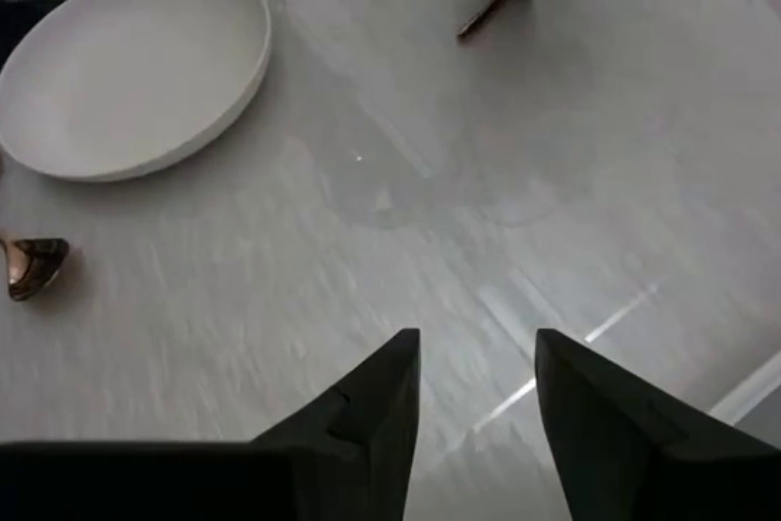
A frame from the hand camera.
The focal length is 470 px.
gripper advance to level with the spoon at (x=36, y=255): 16 cm
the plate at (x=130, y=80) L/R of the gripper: Left
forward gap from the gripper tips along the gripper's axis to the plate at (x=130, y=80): 27 cm
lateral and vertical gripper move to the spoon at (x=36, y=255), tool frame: Left: 24 cm, down: 4 cm
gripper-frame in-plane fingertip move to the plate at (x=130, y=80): Left: 23 cm, up: 6 cm
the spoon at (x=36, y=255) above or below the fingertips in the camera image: Above
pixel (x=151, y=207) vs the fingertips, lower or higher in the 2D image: Higher
